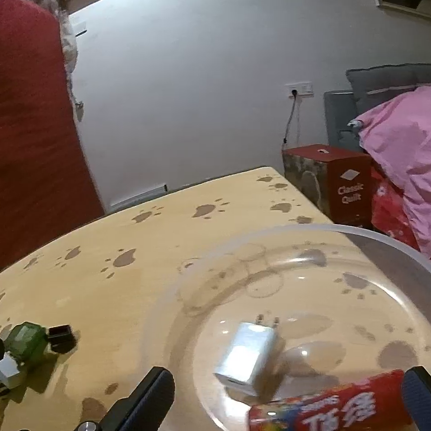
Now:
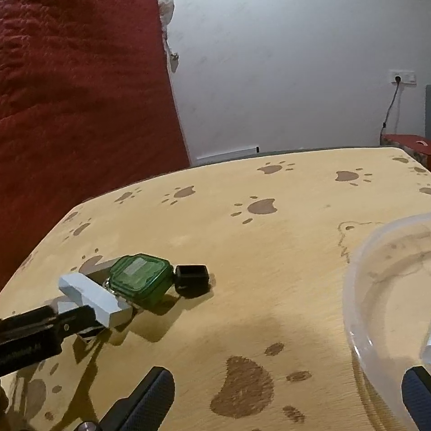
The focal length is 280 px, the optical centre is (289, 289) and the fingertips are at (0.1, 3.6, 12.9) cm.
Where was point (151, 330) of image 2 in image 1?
[40, 383]
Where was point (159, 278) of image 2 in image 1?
[35, 341]
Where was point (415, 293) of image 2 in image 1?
[230, 320]
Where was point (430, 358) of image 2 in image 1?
[226, 383]
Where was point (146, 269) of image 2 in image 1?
[27, 335]
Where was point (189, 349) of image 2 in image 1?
[58, 396]
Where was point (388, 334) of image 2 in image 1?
[194, 365]
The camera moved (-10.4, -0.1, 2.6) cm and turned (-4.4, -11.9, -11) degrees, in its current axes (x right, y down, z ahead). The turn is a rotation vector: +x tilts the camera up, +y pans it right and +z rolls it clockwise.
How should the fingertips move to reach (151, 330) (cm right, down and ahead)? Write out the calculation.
In image 1: (40, 383)
Lens distortion: too large to triangulate
Estimated depth ≈ 21.2 cm
Right of the camera ≈ -11.5 cm
Down from the camera ≈ 3.4 cm
From the fingertips = (right, down, depth) − fingertips = (-11.5, 3.4, 21.2) − (0.1, 3.6, 12.9) = (-11.6, -0.2, 8.3) cm
Would closing now pinch that exact spot? no
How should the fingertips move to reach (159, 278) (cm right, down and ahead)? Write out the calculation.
In image 1: (35, 341)
Lens distortion: too large to triangulate
Estimated depth ≈ 20.4 cm
Right of the camera ≈ -10.2 cm
Down from the camera ≈ -0.8 cm
From the fingertips = (right, down, depth) − fingertips = (-10.2, -0.8, 20.4) − (0.1, 3.6, 12.9) = (-10.3, -4.4, 7.5) cm
Would closing now pinch that exact spot? no
